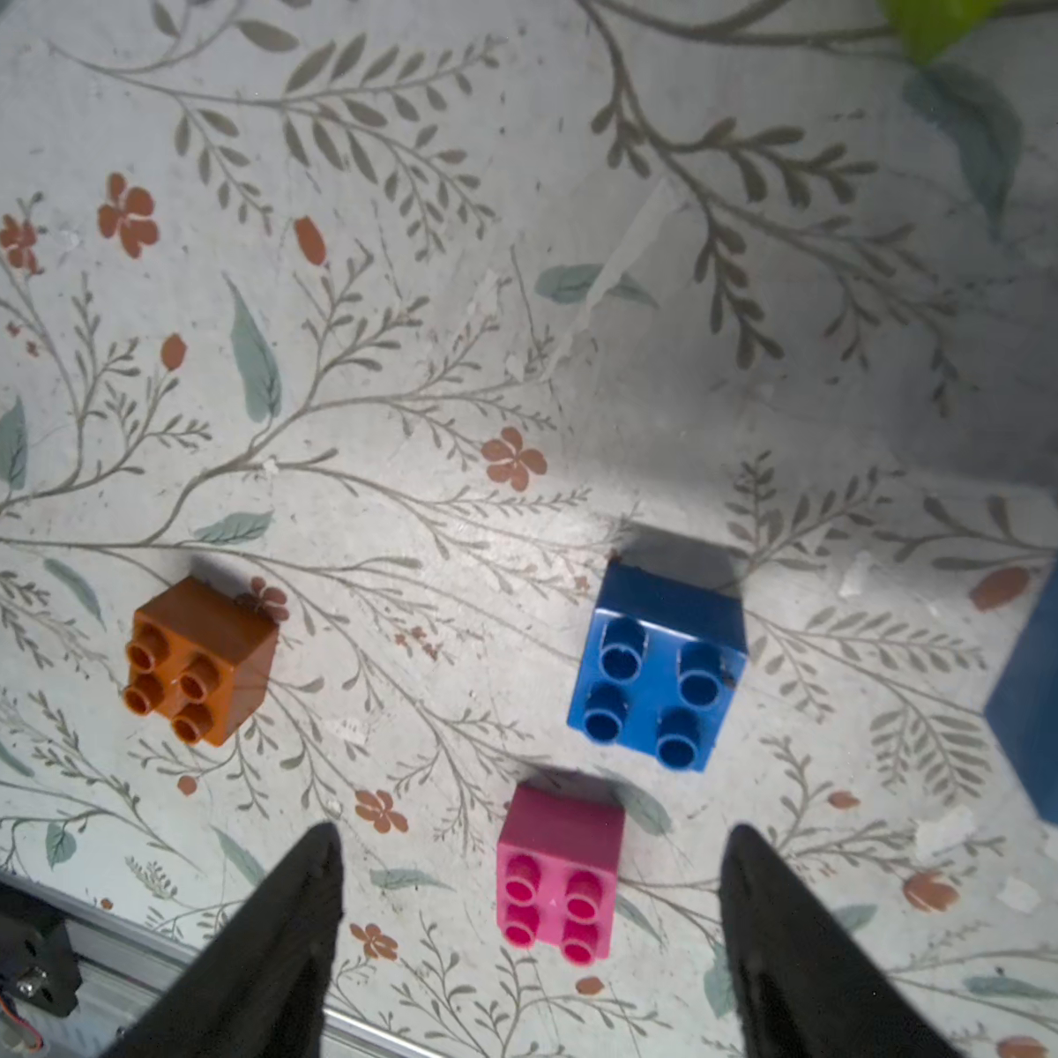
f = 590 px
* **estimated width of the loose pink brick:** 0.031 m
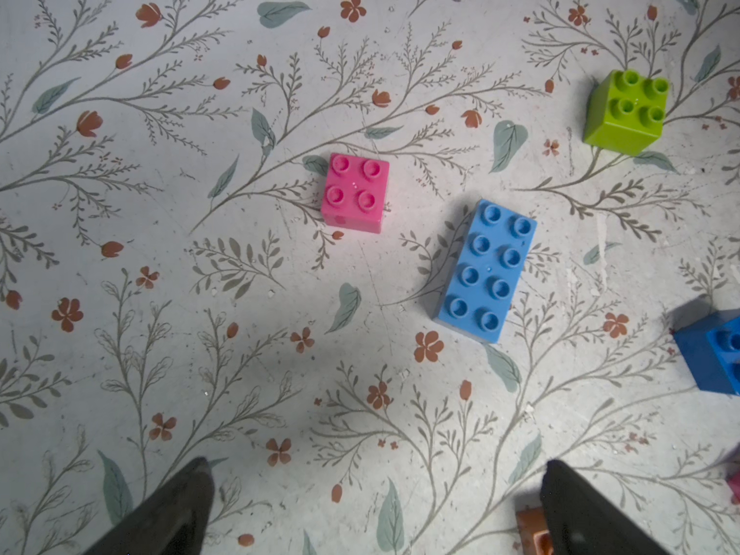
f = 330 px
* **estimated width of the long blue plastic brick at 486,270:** 0.031 m
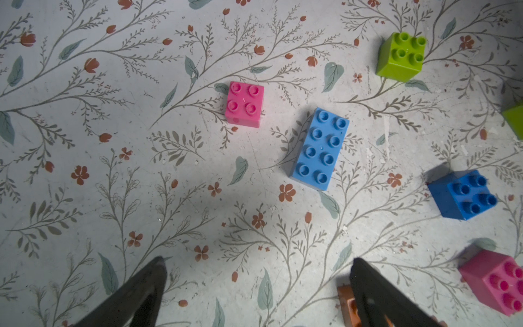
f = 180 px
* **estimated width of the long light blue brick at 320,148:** 0.032 m
